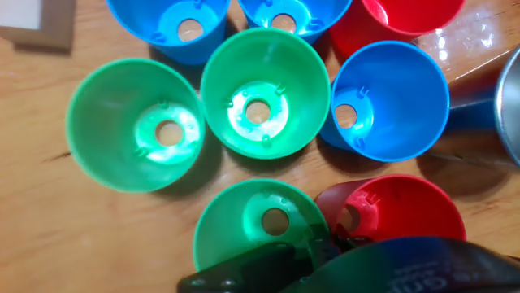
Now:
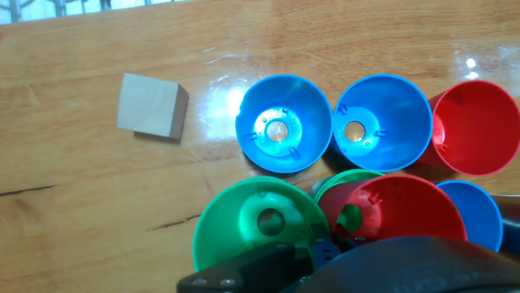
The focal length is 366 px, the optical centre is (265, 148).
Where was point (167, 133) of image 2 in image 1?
[35, 26]
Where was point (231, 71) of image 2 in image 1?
out of view
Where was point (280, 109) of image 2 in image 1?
[191, 4]
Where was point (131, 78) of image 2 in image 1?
out of view
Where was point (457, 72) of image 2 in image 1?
out of view
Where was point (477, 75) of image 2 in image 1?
out of view
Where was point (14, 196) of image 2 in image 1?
out of view
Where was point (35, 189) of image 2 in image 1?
out of view
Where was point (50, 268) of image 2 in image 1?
out of view
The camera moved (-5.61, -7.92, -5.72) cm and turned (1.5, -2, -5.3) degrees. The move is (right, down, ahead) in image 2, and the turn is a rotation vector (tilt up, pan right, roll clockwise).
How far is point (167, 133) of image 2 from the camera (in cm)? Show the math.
Same point in image 1: (35, 26)
Lens distortion: small
With the camera's turn undone = (35, 26) rotated by (-1.5, 2, 5.3) degrees = (66, 19)
Disparity in y = 19 − 133 = -114 px
Pixels from centre = 19 − 148 = -129 px
Depth = (focal length × move down − pixels from centre × move ahead) ÷ disparity = (366 × (-7.92) − (-129) × (-5.72)) ÷ (-114) = (-2898.72 − 737.88) ÷ (-114) = -3636.6 ÷ (-114) = 31.9 cm
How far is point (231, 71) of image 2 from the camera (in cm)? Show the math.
Same point in image 1: out of view, so can't triangulate
Estimated depth ≈ 37.5 cm
